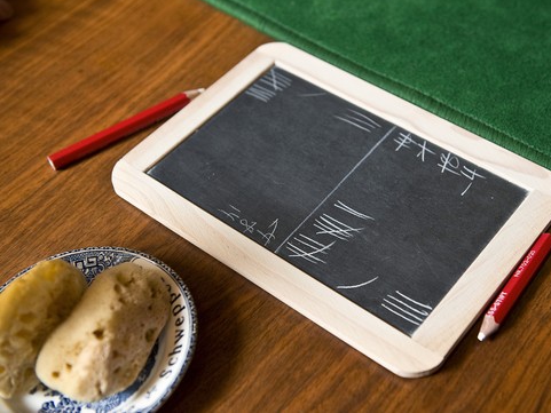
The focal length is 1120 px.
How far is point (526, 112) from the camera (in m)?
0.597
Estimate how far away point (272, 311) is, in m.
0.525
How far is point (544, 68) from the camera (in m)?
0.624
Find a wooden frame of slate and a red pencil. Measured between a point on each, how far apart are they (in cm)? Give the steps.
Wooden frame of slate: pixel (343, 201), depth ≈ 55.4 cm
Red pencil: pixel (120, 129), depth ≈ 59.3 cm
Difference in the image plane ≈ 12.4 cm
Depth difference = 59.3 - 55.4 = 3.9 cm
Straight-line distance = √(difference in the image plane² + depth difference²) = √(12.4² + 3.9²) = 13.0 cm
